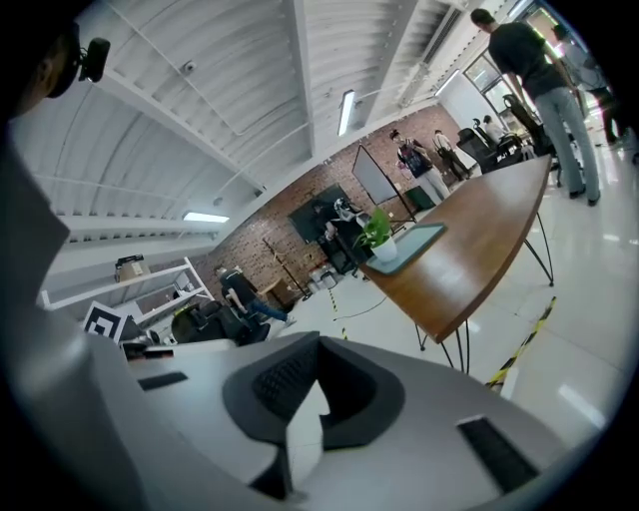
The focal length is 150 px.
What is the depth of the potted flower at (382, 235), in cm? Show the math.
Actual size: about 14.5 cm
Edge pixels: (365, 224), (395, 244)
Size in pixels = sqrt((395 - 365)^2 + (244 - 224)^2) = 36 px
Depth = focal length * actual size / size in pixels = 150 * 14.5 / 36 = 60.4 cm
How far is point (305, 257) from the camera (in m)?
3.67
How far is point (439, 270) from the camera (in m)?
0.35
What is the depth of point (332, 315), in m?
2.06
